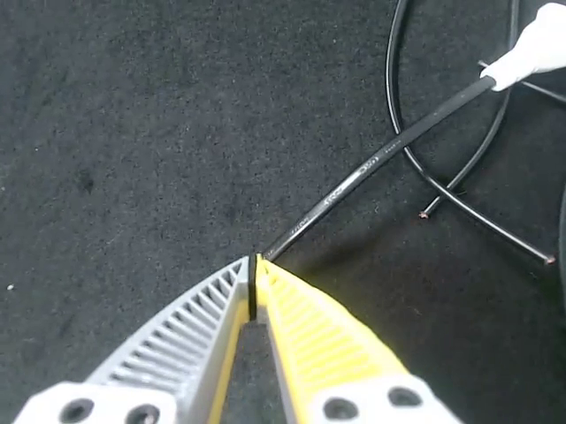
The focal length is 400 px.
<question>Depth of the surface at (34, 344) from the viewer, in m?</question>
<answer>0.164 m</answer>
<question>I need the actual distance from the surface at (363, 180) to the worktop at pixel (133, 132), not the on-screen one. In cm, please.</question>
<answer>10.4 cm</answer>
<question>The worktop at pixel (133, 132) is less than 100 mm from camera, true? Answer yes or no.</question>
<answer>no</answer>
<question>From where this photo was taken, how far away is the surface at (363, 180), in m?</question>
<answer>0.134 m</answer>
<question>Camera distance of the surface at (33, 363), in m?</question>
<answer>0.163 m</answer>
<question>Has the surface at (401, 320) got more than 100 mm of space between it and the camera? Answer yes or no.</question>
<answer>yes</answer>
